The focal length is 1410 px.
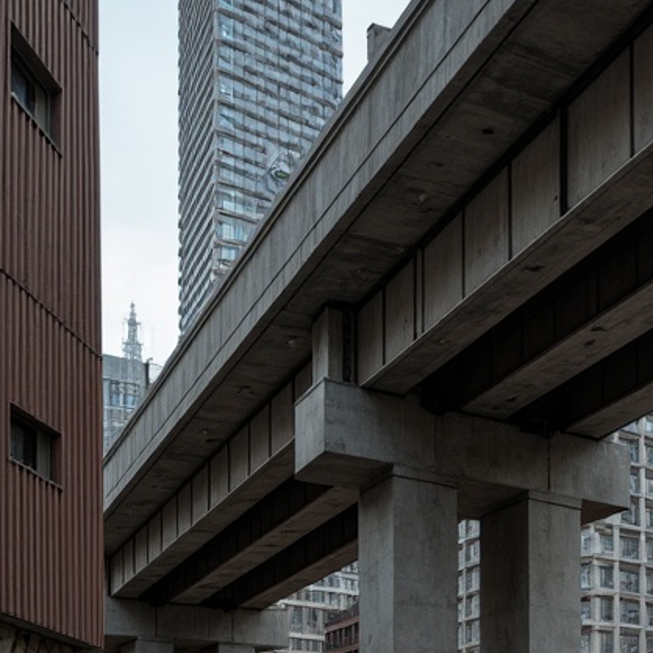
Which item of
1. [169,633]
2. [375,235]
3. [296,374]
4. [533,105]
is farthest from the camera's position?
[169,633]

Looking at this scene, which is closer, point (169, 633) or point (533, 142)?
point (533, 142)

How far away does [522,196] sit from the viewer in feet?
89.5

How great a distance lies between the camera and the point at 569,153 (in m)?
25.5

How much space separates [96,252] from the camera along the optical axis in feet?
57.0

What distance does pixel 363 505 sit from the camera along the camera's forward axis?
130ft

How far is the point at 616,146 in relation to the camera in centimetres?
2382

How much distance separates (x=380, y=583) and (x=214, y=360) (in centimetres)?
838

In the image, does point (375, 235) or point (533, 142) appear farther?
point (375, 235)

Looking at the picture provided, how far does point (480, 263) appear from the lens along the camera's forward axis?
1141 inches

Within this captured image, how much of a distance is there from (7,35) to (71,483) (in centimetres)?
477

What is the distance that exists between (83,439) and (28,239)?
2474 mm

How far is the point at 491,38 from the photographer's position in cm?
2373

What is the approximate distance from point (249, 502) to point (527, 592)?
1484 cm

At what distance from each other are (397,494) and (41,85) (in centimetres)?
2257

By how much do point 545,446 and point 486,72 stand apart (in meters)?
17.3

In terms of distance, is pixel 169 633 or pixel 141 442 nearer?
pixel 141 442

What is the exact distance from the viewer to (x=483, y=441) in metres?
38.8

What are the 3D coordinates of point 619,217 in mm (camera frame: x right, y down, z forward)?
(5339, -1979, 25510)

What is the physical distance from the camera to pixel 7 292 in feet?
46.9

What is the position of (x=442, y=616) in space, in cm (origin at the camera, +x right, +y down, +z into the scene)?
(319, 796, 3808)

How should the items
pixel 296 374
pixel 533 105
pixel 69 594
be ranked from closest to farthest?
pixel 69 594
pixel 533 105
pixel 296 374

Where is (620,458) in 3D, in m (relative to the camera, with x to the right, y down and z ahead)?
(8.88, 3.96, 41.72)
